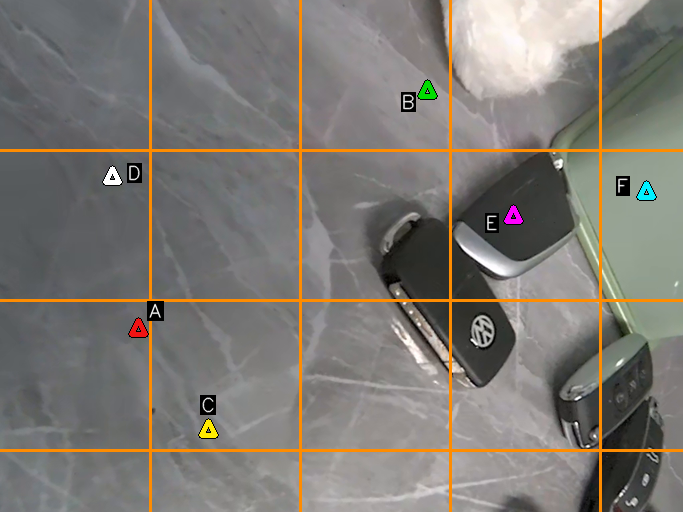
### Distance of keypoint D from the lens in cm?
~17.3 cm

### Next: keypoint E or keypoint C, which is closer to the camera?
keypoint C

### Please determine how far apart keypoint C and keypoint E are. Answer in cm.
~14.2 cm

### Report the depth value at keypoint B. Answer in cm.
~23.2 cm

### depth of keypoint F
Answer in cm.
~22.5 cm

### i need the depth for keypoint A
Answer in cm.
~16.7 cm

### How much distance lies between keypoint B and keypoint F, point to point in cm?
~10.7 cm

